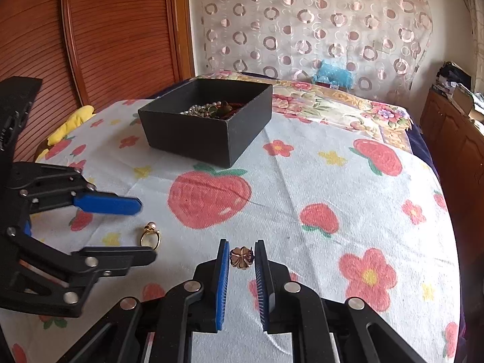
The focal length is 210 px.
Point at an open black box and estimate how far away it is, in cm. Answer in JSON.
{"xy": [209, 130], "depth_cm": 19.0}
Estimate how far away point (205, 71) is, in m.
2.050
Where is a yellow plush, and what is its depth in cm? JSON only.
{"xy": [70, 125], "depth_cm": 48.8}
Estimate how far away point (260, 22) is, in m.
1.463
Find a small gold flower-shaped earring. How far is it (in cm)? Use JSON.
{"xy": [242, 257], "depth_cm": 12.0}
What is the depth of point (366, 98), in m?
1.546
